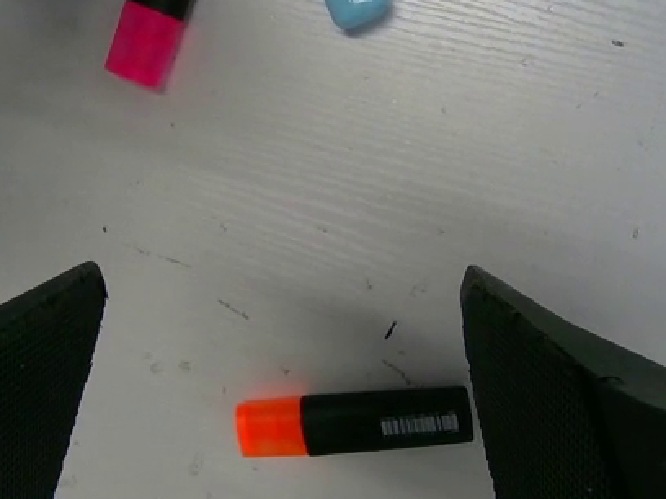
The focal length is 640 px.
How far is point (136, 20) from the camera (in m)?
0.270
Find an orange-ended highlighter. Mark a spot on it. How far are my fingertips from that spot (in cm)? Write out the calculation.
Where the fingertips would meet: pixel (280, 278), depth ≈ 14.9 cm
Orange-ended highlighter: pixel (389, 418), depth ≈ 27.1 cm
Ahead = object depth - fingertip depth = 27.1 - 14.9 = 12.2 cm
Right of the fingertips ≈ 4.1 cm
Down from the fingertips ≈ 7.3 cm
Straight-line distance = sqrt(ahead^2 + right^2 + down^2) = sqrt(12.2^2 + 4.1^2 + 7.3^2) = 14.8 cm
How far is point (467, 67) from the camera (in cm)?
25.3
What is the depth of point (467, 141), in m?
0.258
